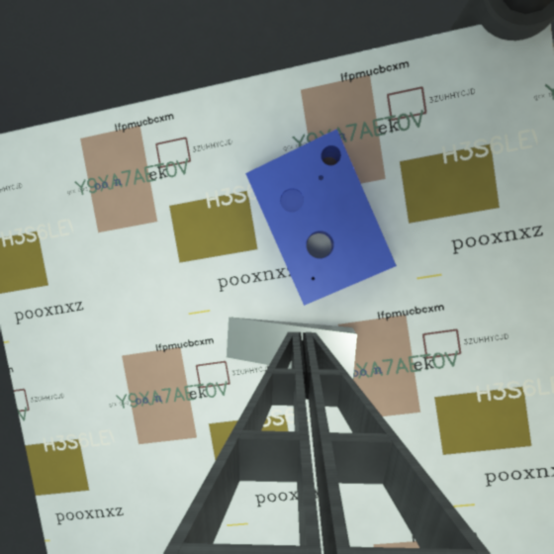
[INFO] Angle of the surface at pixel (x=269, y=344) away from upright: 77°
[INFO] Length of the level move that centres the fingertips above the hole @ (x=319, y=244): 4.8 cm
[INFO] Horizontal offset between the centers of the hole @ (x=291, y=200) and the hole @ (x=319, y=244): 5.7 cm
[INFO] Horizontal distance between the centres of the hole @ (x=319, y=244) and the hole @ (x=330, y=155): 9.5 cm
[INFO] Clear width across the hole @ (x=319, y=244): 3.0 cm
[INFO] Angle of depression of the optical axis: 83°
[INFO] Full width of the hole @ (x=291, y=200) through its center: 2.5 cm
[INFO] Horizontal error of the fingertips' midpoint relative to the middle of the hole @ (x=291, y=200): 9.5 cm
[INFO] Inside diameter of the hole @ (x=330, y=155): 2.1 cm
